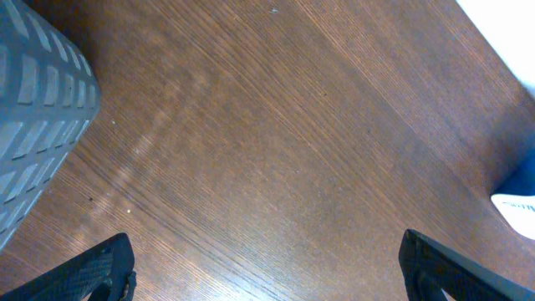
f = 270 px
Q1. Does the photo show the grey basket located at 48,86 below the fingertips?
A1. No.

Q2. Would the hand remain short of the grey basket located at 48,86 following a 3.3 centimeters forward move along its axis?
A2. Yes

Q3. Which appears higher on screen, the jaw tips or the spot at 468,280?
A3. The jaw tips are higher in the picture.

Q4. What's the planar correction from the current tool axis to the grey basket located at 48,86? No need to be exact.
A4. 12 centimeters to the left and 4 centimeters up in the tool frame.

